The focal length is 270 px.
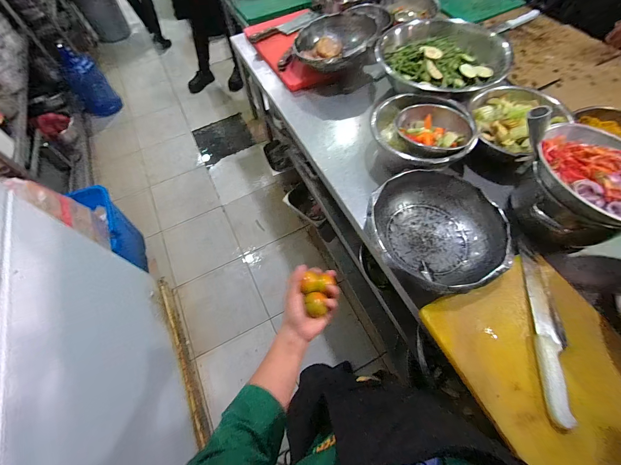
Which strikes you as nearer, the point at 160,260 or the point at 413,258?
the point at 413,258

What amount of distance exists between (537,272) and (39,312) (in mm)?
1164

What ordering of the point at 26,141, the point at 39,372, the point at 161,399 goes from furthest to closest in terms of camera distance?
the point at 26,141 > the point at 161,399 > the point at 39,372

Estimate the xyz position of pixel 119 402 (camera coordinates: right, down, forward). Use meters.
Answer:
(-0.548, 0.488, 0.776)

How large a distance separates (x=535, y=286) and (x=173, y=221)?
5.933 feet

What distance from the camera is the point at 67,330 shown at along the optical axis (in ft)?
2.37

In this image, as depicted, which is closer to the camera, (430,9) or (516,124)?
(516,124)

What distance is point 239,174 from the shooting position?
194.0 centimetres

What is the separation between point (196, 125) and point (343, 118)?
179.3 centimetres

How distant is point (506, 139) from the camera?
68.9cm

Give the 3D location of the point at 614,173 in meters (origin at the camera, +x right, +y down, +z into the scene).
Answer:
(0.616, -0.120, 0.547)

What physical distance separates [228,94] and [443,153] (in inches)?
92.59

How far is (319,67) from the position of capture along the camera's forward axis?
85.7 centimetres

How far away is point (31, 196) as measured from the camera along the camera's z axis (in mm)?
885

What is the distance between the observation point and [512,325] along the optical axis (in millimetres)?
526

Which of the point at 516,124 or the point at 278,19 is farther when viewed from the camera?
the point at 278,19

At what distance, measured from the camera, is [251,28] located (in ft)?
3.80

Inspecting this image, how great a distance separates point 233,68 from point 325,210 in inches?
78.94

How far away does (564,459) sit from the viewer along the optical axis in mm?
429

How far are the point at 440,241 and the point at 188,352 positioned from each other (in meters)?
1.27

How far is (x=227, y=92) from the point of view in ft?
8.05

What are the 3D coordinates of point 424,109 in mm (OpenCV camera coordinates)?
(302, -326, 715)

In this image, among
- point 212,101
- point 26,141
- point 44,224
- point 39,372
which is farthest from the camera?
point 212,101
